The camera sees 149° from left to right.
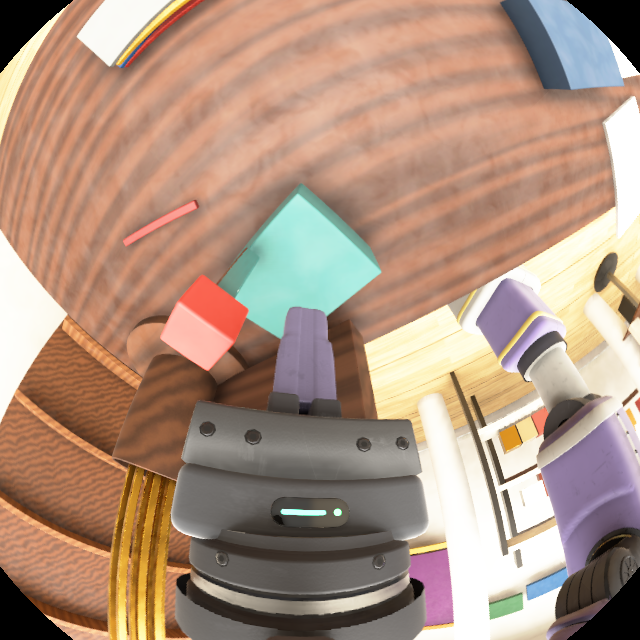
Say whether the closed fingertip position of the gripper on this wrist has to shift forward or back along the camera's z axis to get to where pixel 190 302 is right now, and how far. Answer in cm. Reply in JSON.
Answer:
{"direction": "back", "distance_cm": 2.2}

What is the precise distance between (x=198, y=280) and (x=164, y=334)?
0.036 m

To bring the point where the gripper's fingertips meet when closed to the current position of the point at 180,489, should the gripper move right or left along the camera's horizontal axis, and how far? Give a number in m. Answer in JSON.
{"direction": "left", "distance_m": 0.026}

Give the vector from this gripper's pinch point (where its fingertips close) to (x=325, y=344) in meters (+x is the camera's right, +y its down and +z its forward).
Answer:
(0.010, 0.011, -0.024)

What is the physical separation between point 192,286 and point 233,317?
0.092ft

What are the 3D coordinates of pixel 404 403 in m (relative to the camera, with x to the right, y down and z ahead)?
(0.775, 0.765, 2.051)

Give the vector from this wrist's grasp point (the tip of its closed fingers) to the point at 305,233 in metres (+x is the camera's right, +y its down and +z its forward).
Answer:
(-0.005, -0.075, 0.072)

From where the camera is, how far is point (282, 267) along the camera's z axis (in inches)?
8.80

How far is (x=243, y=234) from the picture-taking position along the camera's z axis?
10.19 inches

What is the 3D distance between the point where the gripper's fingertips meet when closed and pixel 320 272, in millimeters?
108

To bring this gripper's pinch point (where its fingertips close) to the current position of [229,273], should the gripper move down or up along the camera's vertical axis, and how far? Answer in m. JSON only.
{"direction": "up", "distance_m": 0.032}

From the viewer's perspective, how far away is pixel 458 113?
0.529ft

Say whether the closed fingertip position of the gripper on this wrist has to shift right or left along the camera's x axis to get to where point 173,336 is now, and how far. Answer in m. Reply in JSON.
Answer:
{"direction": "left", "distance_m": 0.072}

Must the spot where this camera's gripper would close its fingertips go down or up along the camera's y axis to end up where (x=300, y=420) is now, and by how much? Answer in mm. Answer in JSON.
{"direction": "down", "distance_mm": 29}

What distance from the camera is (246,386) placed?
1.158 ft

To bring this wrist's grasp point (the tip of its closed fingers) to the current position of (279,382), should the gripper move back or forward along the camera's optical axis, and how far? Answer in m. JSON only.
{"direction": "back", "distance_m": 0.044}

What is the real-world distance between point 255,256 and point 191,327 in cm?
10.5

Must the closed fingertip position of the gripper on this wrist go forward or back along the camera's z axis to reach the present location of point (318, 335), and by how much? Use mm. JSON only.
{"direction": "back", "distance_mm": 20}

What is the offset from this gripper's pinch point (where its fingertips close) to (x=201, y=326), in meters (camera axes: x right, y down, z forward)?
(-0.051, 0.003, -0.019)

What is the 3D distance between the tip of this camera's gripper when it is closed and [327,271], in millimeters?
109
